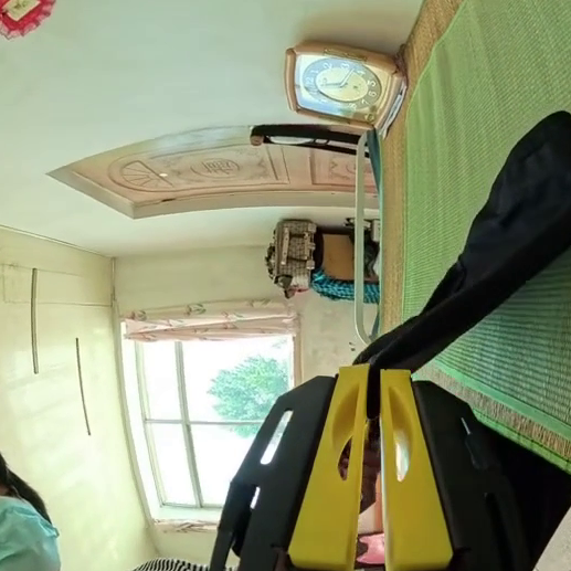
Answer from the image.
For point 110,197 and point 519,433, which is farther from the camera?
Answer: Point 110,197, by depth.
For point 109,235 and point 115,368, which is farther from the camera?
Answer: Point 115,368, by depth.
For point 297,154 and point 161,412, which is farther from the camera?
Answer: Point 161,412, by depth.
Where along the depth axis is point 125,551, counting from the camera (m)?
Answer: Roughly 2.86m.
